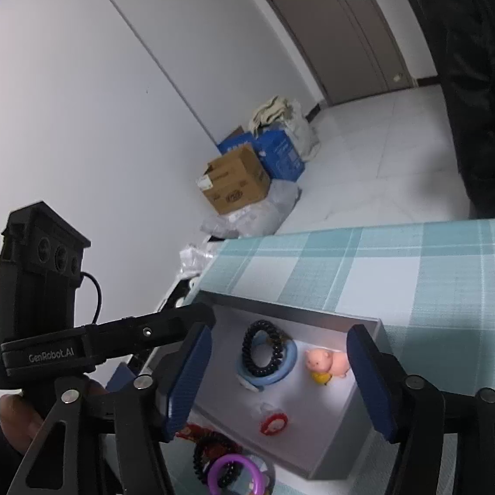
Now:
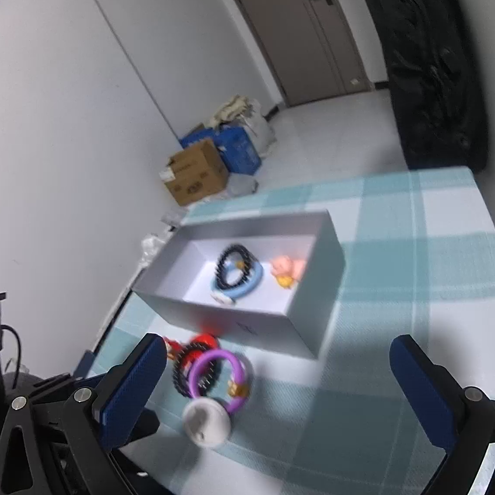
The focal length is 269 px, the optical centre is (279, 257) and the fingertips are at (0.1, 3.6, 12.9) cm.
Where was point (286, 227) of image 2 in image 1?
[323, 321]
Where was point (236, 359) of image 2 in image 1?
[256, 471]
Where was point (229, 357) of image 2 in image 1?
[249, 467]
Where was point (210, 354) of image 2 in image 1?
[230, 457]
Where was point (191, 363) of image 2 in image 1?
[210, 462]
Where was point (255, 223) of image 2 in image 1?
[287, 308]
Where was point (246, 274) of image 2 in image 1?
[277, 357]
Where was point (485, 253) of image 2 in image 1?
out of view
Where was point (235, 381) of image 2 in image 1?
[254, 492]
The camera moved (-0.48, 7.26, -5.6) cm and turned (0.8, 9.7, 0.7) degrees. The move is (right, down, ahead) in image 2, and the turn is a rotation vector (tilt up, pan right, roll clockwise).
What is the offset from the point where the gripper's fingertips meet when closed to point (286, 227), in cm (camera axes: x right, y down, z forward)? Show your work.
Same point in image 1: (323, 321)
Lens distortion: small
With the camera's turn undone = (323, 321) rotated by (-0.8, -9.7, -0.7) degrees = (278, 324)
Disparity in y = 324 - 227 = 97 px
Pixels from centre = 324 - 257 = 67 px
Depth = (focal length * move down - pixels from centre * move ahead) / disparity = (269 * 7.26 - 67 * (-5.6)) / 97 = (1952.94 - (-375.2)) / 97 = 2328.14 / 97 = 24.0 cm
Right of the camera = (x - centre x) * depth / focal length = (286 - 279) * 24.0 / 269 = 0.6 cm
Down from the camera = (y - centre y) * depth / focal length = (227 - 257) * 24.0 / 269 = -2.7 cm
Offset = (right, down, depth) - fingertips = (0.6, -2.7, 24.0) - (0.1, 3.6, 12.9) = (0.5, -6.3, 11.1) cm
Between the fingers? no
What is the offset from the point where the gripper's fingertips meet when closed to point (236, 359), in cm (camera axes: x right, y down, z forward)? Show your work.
Same point in image 1: (256, 471)
Lens distortion: too large to triangulate
Estimated depth: about 19.1 cm
Right of the camera: about -3.2 cm
Down from the camera: about 7.7 cm
Offset = (right, down, depth) - fingertips = (-3.2, 7.7, 19.1) - (0.1, 3.6, 12.9) = (-3.3, 4.1, 6.2) cm
Between the fingers? no
